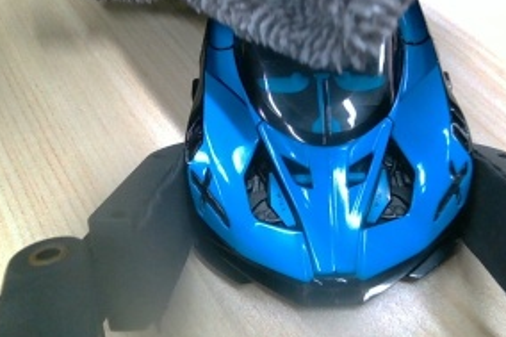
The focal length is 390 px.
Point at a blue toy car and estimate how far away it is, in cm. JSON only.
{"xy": [330, 163], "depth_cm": 7.7}
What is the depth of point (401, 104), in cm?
8.3
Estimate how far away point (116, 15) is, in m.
0.15
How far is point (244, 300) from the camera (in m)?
0.10
